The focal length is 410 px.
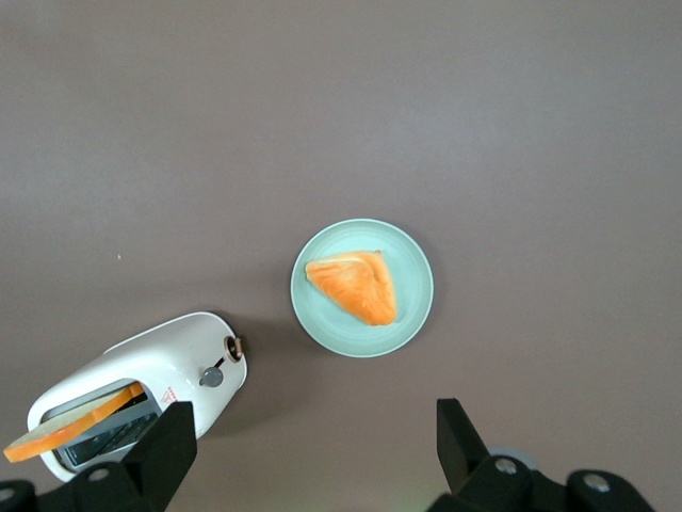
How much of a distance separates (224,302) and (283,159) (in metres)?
0.230

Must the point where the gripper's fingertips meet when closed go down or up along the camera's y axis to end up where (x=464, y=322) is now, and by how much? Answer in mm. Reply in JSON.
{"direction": "down", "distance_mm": 43}

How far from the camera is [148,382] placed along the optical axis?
44.1 centimetres

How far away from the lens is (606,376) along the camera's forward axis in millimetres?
600

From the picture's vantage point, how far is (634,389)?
1.970 ft

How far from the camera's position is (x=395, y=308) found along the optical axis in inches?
23.36

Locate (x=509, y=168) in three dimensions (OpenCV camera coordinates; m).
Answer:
(0.227, -0.123, 0.565)

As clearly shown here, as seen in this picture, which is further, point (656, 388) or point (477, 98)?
point (656, 388)

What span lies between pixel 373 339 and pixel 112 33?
0.569 m

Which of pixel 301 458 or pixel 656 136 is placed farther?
pixel 301 458

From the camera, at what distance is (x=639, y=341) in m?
0.590

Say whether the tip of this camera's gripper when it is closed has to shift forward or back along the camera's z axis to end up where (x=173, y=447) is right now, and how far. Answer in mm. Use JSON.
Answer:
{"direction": "back", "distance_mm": 34}

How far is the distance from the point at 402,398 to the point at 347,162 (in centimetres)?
36.0

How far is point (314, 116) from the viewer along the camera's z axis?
57.0 centimetres

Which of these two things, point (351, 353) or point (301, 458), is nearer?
point (351, 353)

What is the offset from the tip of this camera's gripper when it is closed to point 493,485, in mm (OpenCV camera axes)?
(42, -4, -67)

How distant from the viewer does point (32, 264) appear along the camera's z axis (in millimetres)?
627

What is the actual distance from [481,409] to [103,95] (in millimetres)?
720

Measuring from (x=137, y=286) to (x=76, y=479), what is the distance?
0.588 meters

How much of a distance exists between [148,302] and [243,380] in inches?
7.39

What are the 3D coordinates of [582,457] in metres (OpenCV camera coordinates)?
(0.361, 0.306, 0.621)

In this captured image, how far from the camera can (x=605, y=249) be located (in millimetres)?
573

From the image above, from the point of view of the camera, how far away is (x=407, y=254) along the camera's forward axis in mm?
582

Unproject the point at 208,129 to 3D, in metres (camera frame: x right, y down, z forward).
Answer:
(-0.195, -0.181, 0.582)

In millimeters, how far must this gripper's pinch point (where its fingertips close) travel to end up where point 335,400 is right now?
505
